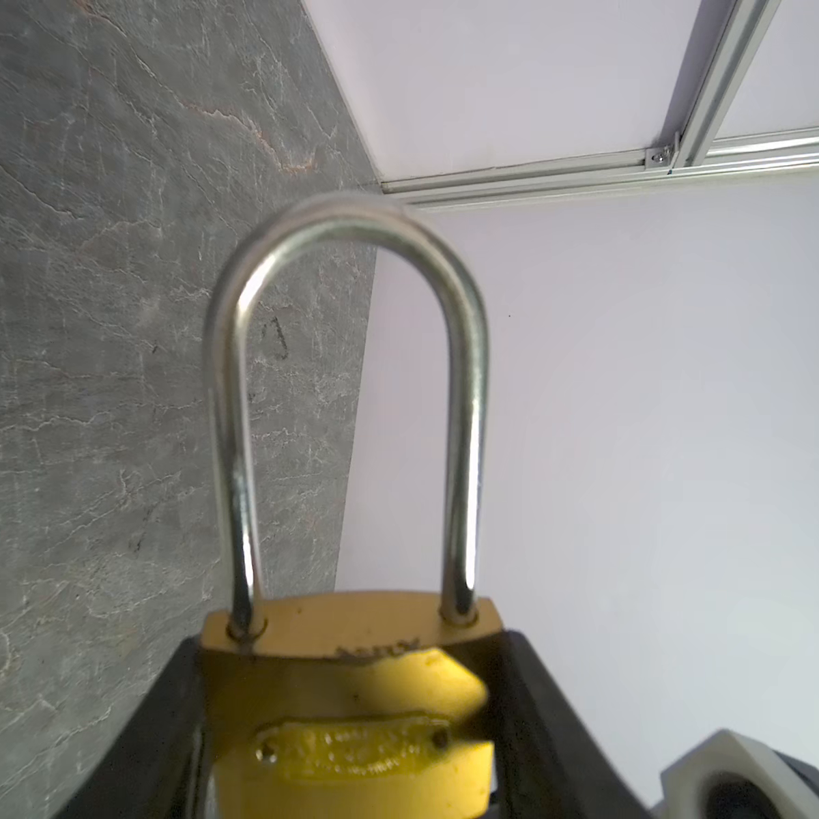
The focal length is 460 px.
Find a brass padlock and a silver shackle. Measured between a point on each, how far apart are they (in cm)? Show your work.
Brass padlock: pixel (345, 709), depth ≈ 7.5 cm
Silver shackle: pixel (358, 217), depth ≈ 6.9 cm
Difference in the image plane ≈ 7.2 cm
Depth difference = 7.5 − 6.9 = 0.6 cm
Distance = √(difference in the image plane² + depth difference²) = √(7.2² + 0.6²) = 7.2 cm
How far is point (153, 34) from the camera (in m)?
0.274
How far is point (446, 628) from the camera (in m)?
0.081
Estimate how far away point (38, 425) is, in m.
0.223
